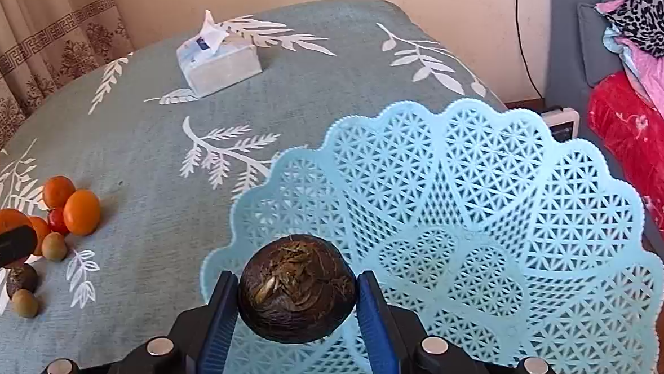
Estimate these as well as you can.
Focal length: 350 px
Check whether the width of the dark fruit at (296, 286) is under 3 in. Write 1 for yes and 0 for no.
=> 1
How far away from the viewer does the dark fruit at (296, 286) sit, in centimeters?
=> 10.9 cm.
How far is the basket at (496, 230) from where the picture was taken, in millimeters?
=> 180 mm.
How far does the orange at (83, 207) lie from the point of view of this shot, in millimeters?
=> 271 mm.
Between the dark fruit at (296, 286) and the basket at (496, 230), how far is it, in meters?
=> 0.139 m.
